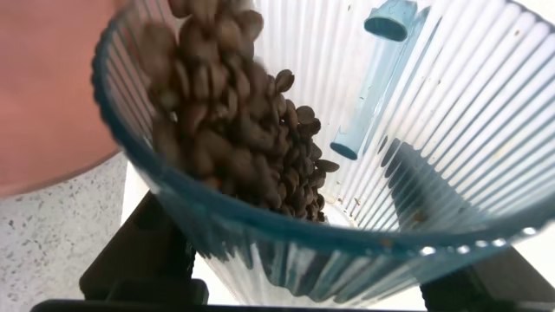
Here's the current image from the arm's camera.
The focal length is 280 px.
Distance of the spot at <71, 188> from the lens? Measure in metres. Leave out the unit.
0.191
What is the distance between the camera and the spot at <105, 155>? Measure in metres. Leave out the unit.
0.085
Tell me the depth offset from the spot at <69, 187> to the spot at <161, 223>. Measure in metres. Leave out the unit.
-0.108
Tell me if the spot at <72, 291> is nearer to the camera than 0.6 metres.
yes
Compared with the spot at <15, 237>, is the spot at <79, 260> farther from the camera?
yes
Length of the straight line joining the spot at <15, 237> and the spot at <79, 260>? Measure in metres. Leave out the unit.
0.090
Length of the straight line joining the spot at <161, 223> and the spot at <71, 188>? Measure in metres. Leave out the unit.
0.154
